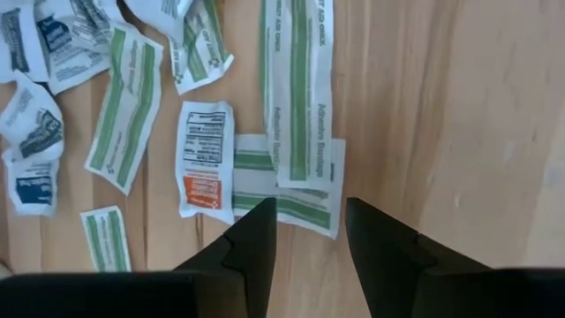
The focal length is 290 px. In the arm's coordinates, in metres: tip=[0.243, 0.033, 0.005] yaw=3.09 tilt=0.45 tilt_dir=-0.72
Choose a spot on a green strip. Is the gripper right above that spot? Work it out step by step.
Green strip: at (299, 98)
Going straight down, the gripper lands at: (326, 197)
Error right in the image ≈ -0.012 m
Error up in the image ≈ 0.043 m
Image right, in the arm's axes = (cos(yaw), sin(yaw)) = (cos(3.09), sin(3.09)) = (-0.999, 0.052)
Image up, in the arm's axes = (-sin(yaw), cos(yaw)) = (-0.052, -0.999)
Move = error right × image right + error up × image up = -0.012 × (-0.999, 0.052) + 0.043 × (-0.052, -0.999) = (0.010, -0.044) m
New position = tip + move = (0.243, 0.033) + (0.010, -0.044) = (0.253, -0.011) m
Length of the move = √(0.010² + (-0.044)²) = 0.045 m
Lined up (within 0.02 m)? 0.045 ≥ 0.02, so no
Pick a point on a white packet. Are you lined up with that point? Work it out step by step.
White packet: at (204, 159)
Going straight down, the gripper lands at: (326, 197)
Error right in the image ≈ -0.061 m
Error up in the image ≈ 0.015 m
Image right, in the arm's axes = (cos(yaw), sin(yaw)) = (cos(3.09), sin(3.09)) = (-0.999, 0.052)
Image up, in the arm's axes = (-sin(yaw), cos(yaw)) = (-0.052, -0.999)
Move = error right × image right + error up × image up = -0.061 × (-0.999, 0.052) + 0.015 × (-0.052, -0.999) = (0.060, -0.018) m
New position = tip + move = (0.243, 0.033) + (0.060, -0.018) = (0.303, 0.015) m
Length of the move = √(0.060² + (-0.018)²) = 0.063 m
Lined up (within 0.02 m)? 0.063 ≥ 0.02, so no
